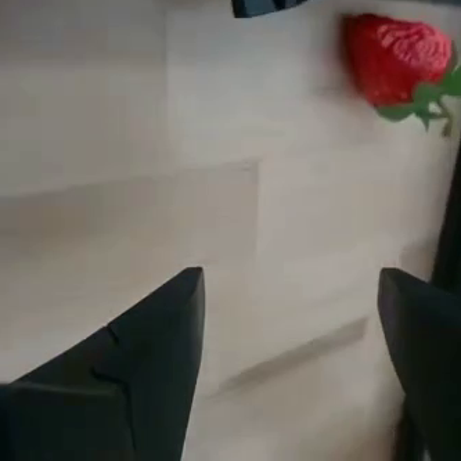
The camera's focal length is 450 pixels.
> How far does the TCP still need to travel forward to reach the level of the red toy strawberry seen at (403,54)? (in centimeters) Round it. Digits only.
5
> For the next grasp on the red toy strawberry seen at (403,54), shift left or shift right?
right
